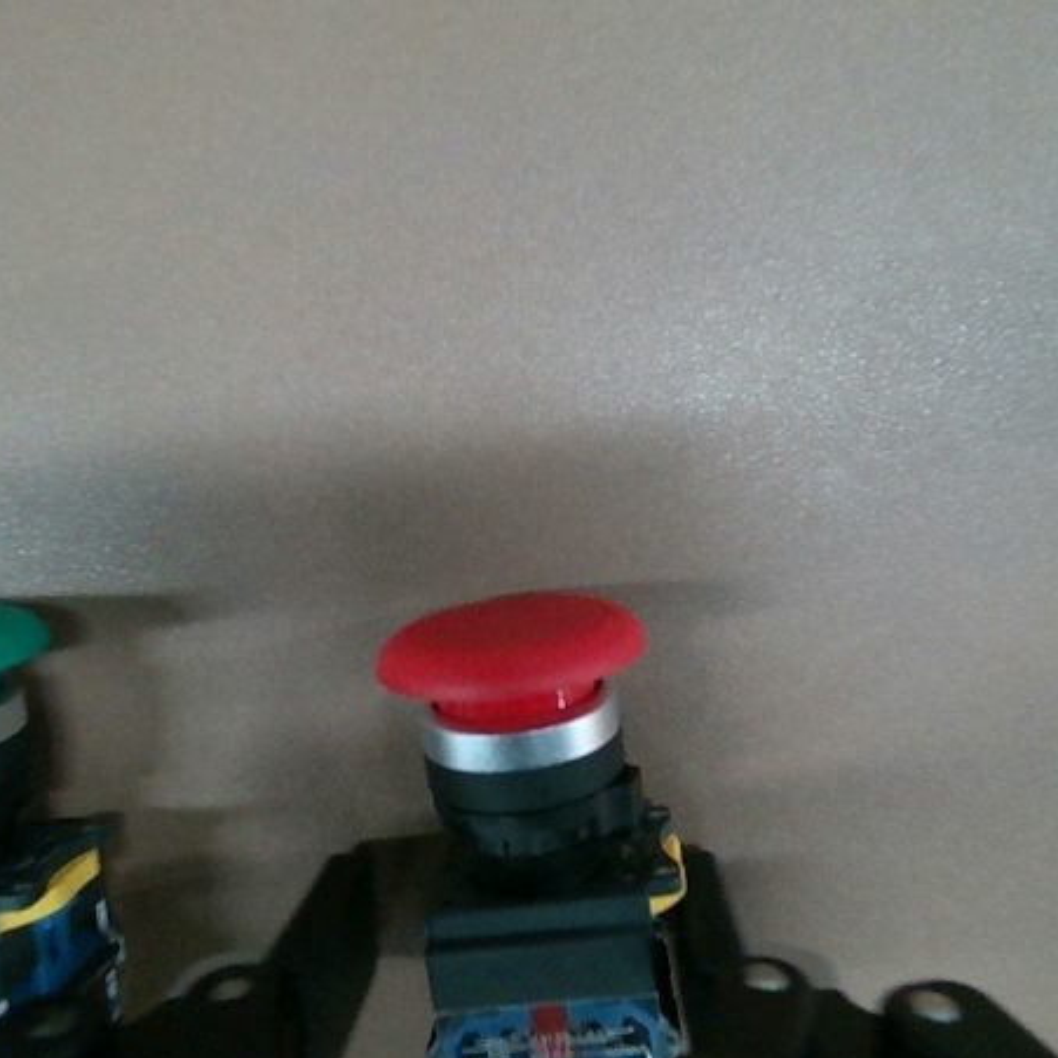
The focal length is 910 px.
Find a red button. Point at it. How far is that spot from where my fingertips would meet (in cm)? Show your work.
Where the fingertips would meet: pixel (520, 897), depth: about 16.4 cm
Red button: pixel (514, 662), depth: about 12.7 cm
Ahead = object depth - fingertip depth = 12.7 - 16.4 = -3.7 cm
Right of the fingertips: about 0.2 cm
Down from the fingertips: about -4.6 cm
Distance = sqrt(ahead^2 + right^2 + down^2) = sqrt((-3.7)^2 + 0.2^2 + (-4.6)^2) = 5.9 cm
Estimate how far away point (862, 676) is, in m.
0.154
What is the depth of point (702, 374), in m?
0.148
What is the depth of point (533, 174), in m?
0.144
